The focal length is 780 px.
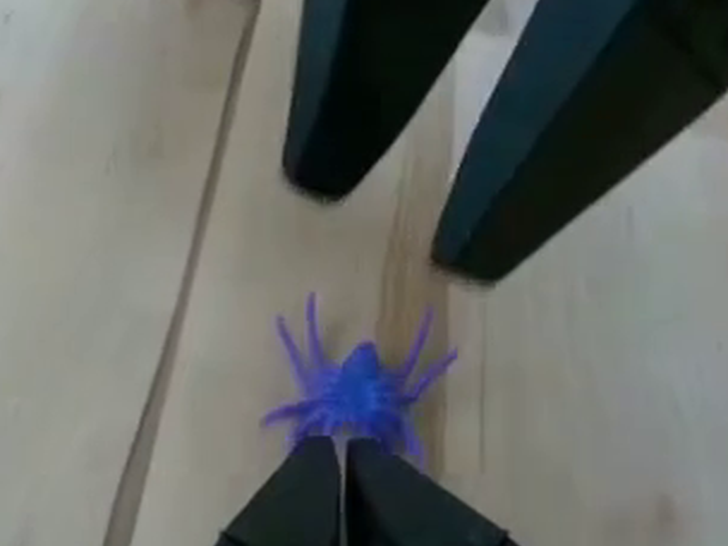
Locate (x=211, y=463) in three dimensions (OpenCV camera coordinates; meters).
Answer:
(-0.022, 0.028, 0.110)

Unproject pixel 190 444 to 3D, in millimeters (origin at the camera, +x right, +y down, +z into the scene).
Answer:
(-26, 25, 111)

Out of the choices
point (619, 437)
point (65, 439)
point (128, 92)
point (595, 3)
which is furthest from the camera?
point (128, 92)

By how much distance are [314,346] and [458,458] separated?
1.13 inches

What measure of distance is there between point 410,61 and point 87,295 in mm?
62

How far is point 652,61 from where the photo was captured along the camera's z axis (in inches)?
3.24

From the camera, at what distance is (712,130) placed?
17.8 centimetres

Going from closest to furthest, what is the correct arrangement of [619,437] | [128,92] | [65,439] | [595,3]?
[595,3] < [65,439] < [619,437] < [128,92]

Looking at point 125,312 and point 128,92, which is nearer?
point 125,312

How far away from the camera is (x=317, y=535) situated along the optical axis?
7.4cm

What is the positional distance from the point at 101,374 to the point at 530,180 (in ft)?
0.226

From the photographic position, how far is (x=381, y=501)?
8.4 centimetres

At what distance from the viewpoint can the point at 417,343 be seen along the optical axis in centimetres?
13.0

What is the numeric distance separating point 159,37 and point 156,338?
0.074 metres

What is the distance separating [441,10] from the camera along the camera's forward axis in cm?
11.8

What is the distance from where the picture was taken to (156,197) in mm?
137

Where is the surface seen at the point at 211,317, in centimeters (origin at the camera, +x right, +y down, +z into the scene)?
(-2.5, 0.7, 12.5)

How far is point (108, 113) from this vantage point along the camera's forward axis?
14.7 centimetres

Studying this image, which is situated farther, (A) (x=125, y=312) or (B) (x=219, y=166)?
(B) (x=219, y=166)

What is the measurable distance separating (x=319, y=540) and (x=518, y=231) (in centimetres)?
4.1

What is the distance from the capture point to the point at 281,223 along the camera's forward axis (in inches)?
5.48

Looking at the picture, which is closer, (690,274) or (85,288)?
(85,288)
